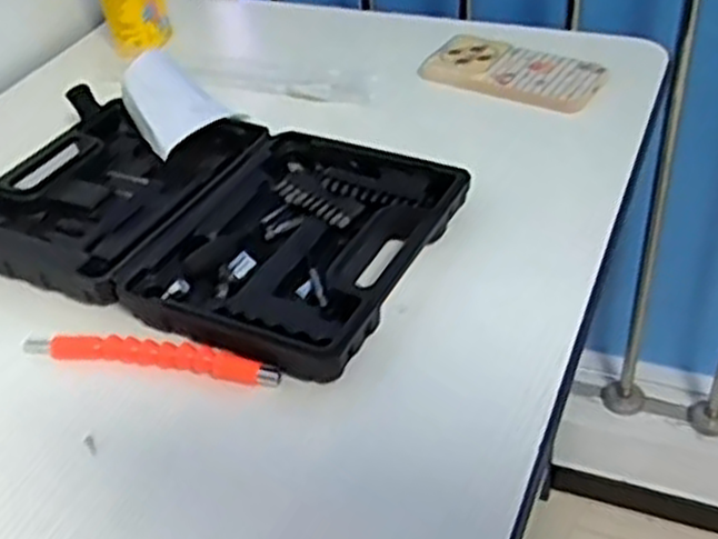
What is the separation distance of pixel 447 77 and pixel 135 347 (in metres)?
0.41

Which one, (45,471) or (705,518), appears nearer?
(45,471)

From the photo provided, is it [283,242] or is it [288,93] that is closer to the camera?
[283,242]

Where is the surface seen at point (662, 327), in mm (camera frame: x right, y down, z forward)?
(454, 86, 1290)

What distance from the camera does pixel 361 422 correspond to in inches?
19.68

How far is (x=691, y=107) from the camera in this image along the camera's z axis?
3.723ft

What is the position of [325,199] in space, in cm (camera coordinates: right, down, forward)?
(-2.4, -5.0, 61.4)

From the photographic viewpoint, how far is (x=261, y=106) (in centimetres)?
83.5

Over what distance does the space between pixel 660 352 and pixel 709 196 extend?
26.1 cm

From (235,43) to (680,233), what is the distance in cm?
66.2

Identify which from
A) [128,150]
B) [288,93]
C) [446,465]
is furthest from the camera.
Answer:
[288,93]

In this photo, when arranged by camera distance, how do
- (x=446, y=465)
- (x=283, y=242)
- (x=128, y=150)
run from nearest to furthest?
(x=446, y=465), (x=283, y=242), (x=128, y=150)

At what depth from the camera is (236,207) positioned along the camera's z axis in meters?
0.65

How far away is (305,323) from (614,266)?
2.537 feet

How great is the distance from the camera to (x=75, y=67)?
0.94 meters

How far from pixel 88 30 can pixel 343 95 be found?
352mm

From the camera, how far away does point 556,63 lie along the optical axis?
79.5 cm

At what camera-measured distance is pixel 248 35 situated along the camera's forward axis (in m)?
1.05

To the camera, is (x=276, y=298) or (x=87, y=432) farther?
(x=276, y=298)

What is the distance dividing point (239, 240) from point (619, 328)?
34.18 inches

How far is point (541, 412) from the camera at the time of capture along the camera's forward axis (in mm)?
488

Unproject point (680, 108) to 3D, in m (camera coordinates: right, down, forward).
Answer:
(0.427, -0.214, 1.141)

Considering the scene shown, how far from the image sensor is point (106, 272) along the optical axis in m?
0.58
